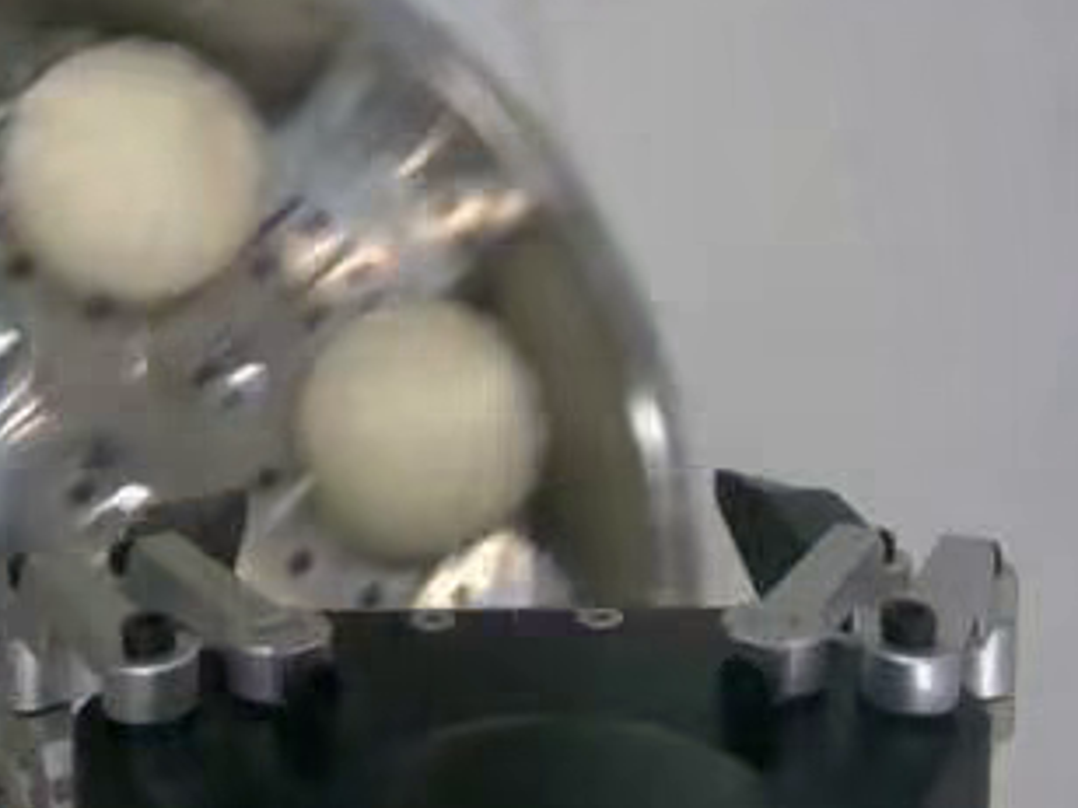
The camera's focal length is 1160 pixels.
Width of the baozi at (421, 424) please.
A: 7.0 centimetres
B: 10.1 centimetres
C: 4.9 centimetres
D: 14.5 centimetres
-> A
